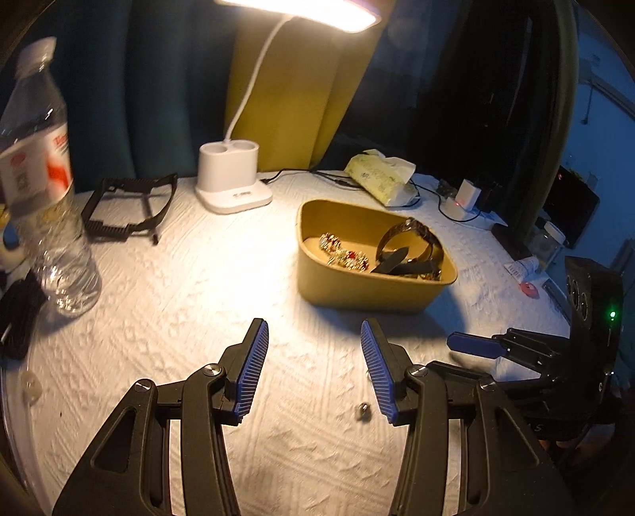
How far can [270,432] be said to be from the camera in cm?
12.8

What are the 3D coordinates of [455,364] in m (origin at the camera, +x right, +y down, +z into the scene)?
(0.139, 0.103, 0.196)

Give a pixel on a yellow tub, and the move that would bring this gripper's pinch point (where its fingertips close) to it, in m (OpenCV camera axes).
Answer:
(318, 286), offset (0.003, -0.013, 0.073)

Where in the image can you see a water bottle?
(44,179)

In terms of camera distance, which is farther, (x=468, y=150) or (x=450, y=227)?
(x=468, y=150)

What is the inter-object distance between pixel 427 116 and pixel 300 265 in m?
0.70

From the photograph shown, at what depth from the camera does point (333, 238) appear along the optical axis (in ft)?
0.93

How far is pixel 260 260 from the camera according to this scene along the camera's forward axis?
0.823 ft

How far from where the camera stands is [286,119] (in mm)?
359

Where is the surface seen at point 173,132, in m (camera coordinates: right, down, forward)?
(-0.217, -0.194, 0.291)

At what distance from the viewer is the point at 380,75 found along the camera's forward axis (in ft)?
1.49

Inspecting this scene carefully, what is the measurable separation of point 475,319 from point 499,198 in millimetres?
410

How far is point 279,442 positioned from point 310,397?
0.136 ft

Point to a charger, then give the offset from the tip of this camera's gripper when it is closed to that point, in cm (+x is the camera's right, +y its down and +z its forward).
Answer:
(464, 199), offset (32.6, -16.6, 31.8)

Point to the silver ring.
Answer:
(363, 409)

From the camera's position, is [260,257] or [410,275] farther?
[260,257]

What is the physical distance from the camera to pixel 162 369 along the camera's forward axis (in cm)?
13.8

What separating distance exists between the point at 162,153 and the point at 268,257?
26.0 cm

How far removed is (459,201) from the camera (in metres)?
0.47

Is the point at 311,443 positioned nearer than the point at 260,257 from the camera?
Yes

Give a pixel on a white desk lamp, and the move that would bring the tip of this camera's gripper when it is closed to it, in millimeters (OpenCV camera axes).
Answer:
(234, 183), offset (-115, -145, 196)

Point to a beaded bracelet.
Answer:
(345, 254)

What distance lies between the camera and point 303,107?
0.35 metres
